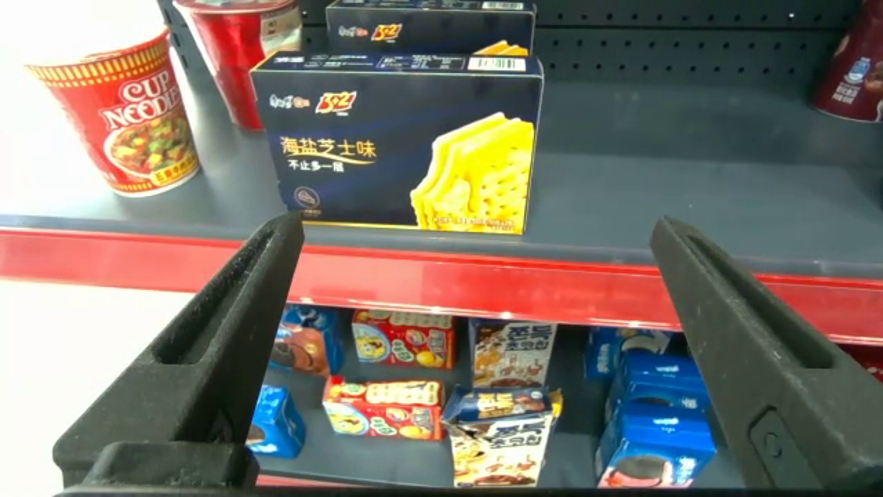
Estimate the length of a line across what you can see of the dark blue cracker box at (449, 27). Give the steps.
Real size ≈ 16.8 cm
Edges: (328, 26), (533, 28)
Size in pixels = √((533 - 328)² + (28 - 26)²) = 205 px
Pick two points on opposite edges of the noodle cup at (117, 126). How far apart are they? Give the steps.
Real size ≈ 10.9 cm
Edges: (99, 54), (136, 195)
Size in pixels = √((136 - 99)² + (195 - 54)²) = 146 px
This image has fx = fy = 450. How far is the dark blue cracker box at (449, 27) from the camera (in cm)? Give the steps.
Distance from the camera = focal length × real size / size in pixels = 450 × 16.8 / 205 = 36.9 cm
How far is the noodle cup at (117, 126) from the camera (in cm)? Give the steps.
Distance from the camera = focal length × real size / size in pixels = 450 × 10.9 / 146 = 33.6 cm
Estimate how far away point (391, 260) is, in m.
0.314
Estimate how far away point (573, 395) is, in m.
0.692
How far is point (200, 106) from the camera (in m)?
0.479
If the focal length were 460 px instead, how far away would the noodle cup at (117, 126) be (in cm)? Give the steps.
Distance from the camera = focal length × real size / size in pixels = 460 × 10.9 / 146 = 34.3 cm
